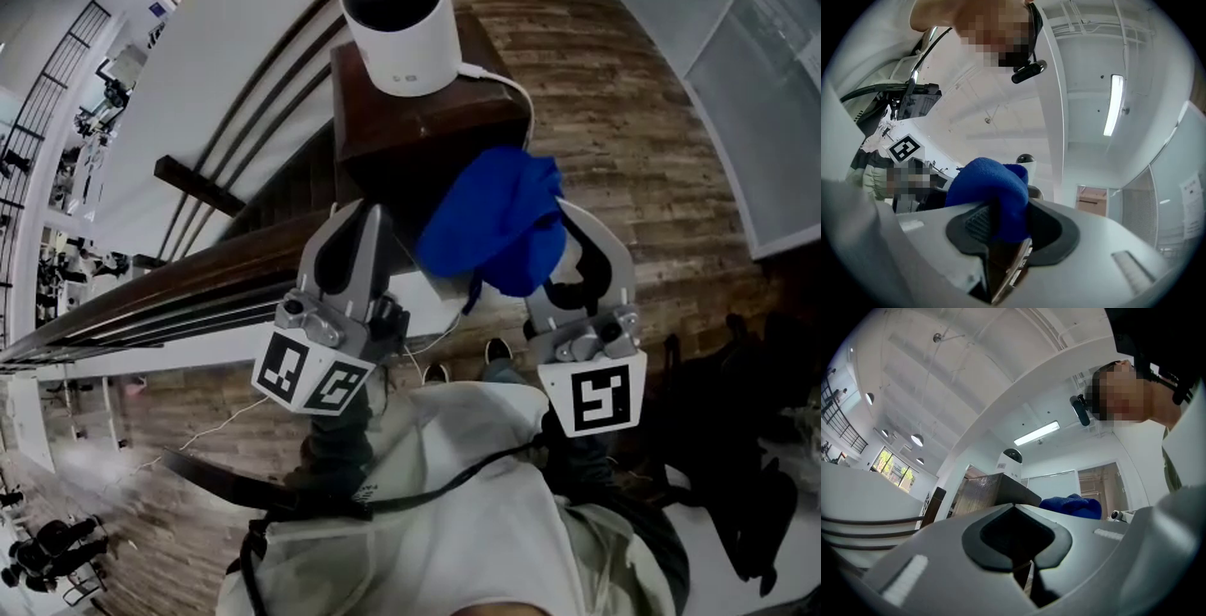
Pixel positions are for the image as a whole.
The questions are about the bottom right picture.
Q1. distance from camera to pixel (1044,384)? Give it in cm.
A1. 64 cm.

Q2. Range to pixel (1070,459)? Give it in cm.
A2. 220 cm.

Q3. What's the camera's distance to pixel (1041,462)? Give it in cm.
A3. 276 cm.

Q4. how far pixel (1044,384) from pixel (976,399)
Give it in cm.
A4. 214 cm.

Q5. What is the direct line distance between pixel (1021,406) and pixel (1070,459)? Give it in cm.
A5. 197 cm.

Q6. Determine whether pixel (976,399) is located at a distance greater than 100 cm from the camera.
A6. Yes.

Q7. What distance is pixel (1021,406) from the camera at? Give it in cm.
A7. 232 cm.

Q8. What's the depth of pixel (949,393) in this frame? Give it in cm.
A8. 179 cm.

